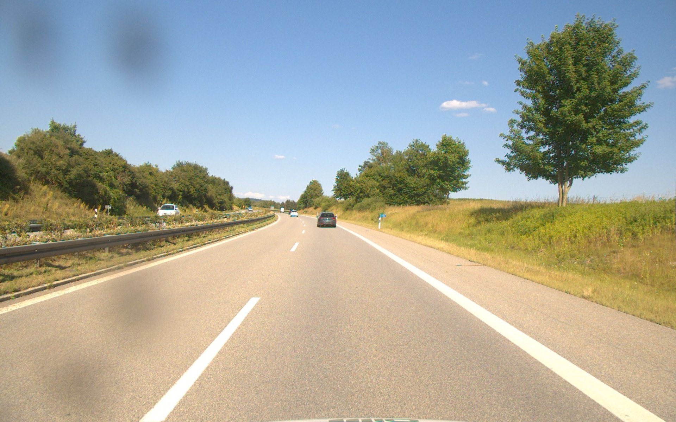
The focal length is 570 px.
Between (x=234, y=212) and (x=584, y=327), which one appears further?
(x=234, y=212)

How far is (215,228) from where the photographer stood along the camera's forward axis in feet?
103

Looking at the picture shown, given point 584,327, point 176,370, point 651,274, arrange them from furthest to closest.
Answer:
1. point 651,274
2. point 584,327
3. point 176,370

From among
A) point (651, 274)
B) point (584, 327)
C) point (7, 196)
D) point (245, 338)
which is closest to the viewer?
point (245, 338)

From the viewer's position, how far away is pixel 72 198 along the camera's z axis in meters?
56.5

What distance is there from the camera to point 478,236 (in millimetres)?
32626

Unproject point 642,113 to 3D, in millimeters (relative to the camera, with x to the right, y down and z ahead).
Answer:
(15914, -4804, 30273)

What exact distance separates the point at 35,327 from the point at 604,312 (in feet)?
27.0

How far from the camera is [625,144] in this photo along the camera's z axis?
2958 cm

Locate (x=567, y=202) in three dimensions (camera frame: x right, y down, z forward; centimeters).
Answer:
(1232, -28, 3131)

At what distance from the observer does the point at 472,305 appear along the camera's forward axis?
9.56 metres

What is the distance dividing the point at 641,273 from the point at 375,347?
12.1 m

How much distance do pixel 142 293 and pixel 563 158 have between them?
83.8ft

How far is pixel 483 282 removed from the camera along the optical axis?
12.6 m

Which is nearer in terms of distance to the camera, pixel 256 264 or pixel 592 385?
pixel 592 385

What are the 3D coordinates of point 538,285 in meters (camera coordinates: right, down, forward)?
(4.18, 1.60, 12.21)

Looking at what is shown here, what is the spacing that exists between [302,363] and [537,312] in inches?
182

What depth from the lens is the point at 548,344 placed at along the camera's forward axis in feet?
21.9

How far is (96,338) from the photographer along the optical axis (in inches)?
268

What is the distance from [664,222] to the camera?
18.7m

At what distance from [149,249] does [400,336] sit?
14.4 metres

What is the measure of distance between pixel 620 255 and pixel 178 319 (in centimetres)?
1463

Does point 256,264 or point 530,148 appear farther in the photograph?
point 530,148
